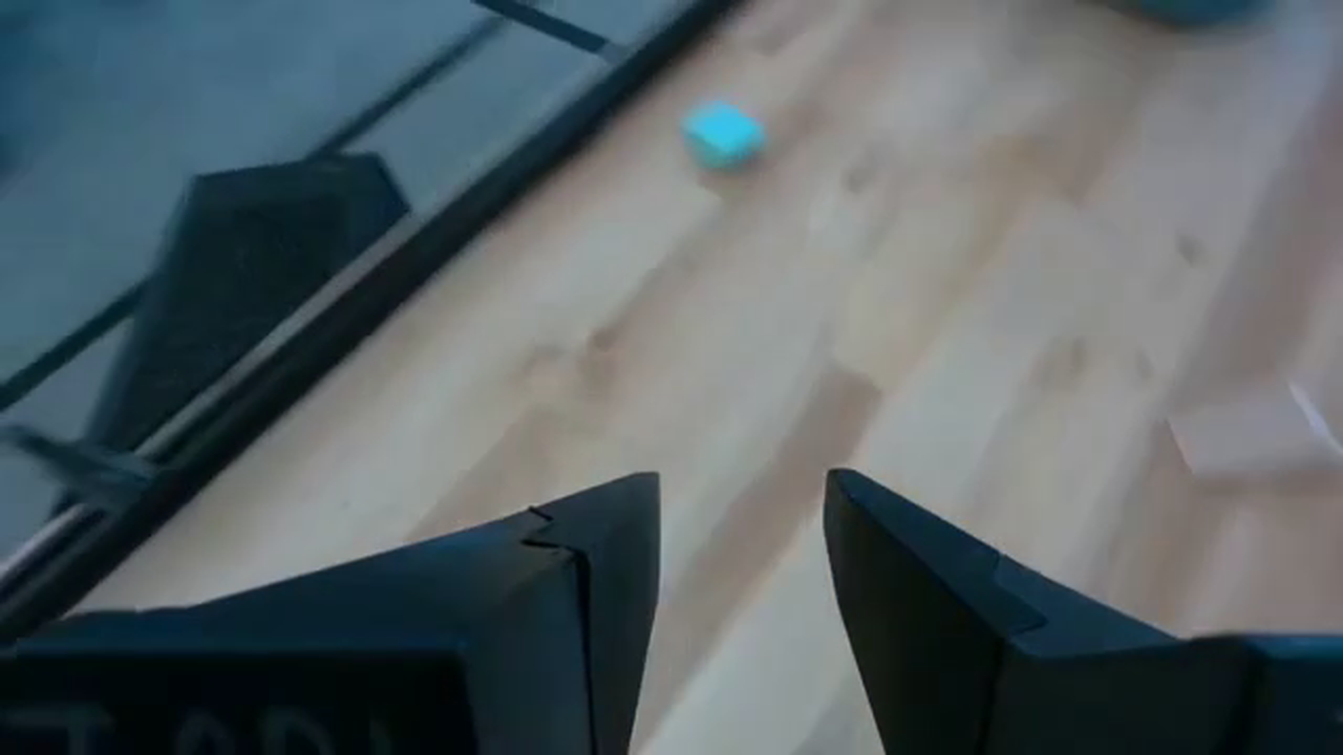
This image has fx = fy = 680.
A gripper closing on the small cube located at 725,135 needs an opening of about 36 mm.
